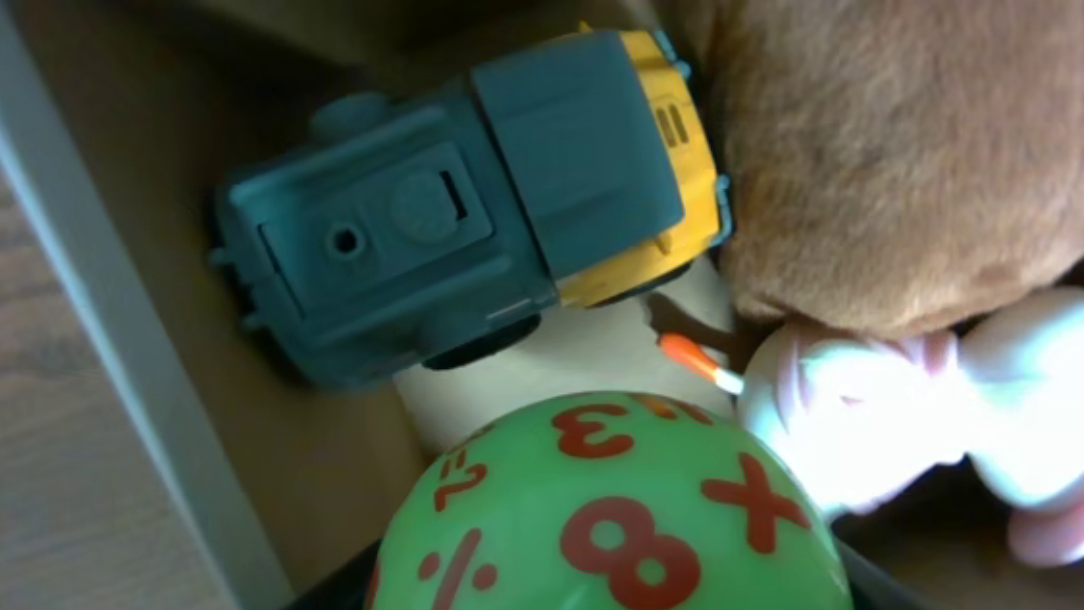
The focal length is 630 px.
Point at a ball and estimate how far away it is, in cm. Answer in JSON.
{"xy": [607, 564], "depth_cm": 6.2}
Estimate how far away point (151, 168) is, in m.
0.099
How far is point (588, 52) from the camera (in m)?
0.104
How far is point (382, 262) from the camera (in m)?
0.106
